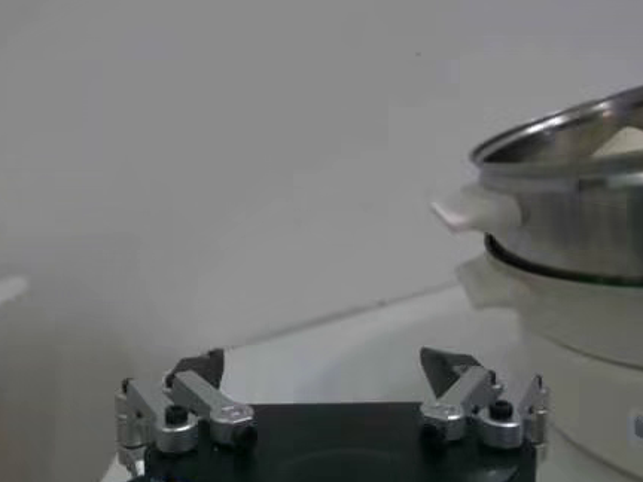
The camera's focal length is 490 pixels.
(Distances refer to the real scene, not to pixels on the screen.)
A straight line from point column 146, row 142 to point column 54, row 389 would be 0.405 metres long.
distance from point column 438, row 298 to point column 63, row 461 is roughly 0.635 metres
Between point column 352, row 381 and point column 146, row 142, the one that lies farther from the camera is point column 146, row 142.
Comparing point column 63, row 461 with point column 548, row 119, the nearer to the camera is point column 548, row 119.
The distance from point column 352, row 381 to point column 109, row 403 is 0.423 metres.
